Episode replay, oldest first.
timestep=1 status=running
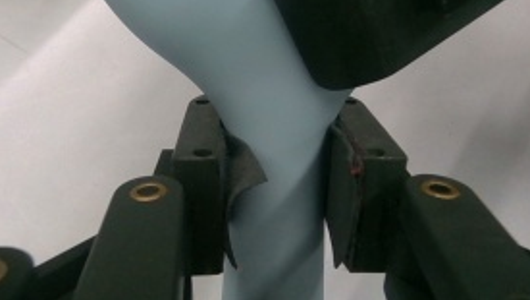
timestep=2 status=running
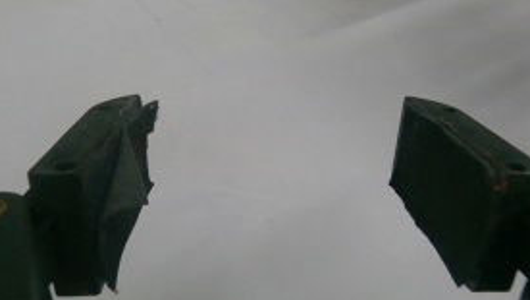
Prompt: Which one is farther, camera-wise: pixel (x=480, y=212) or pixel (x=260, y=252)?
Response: Pixel (x=260, y=252).

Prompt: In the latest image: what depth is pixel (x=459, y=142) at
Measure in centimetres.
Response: 8.5 cm.

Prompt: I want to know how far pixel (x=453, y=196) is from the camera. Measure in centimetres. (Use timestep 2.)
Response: 8.7 cm.

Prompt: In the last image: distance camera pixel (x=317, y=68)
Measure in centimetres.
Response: 28.2 cm.

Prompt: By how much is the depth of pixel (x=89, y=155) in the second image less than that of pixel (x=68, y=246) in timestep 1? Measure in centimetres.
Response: 10.3 cm.

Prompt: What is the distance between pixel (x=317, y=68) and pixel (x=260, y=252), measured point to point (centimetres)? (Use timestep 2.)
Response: 14.1 cm.

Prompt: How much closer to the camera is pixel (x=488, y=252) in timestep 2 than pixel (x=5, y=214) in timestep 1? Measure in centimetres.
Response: 10.5 cm.

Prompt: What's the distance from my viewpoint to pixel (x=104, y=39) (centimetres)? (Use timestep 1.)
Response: 22.0 cm.

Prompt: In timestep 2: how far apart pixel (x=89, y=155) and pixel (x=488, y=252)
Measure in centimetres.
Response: 7.7 cm.

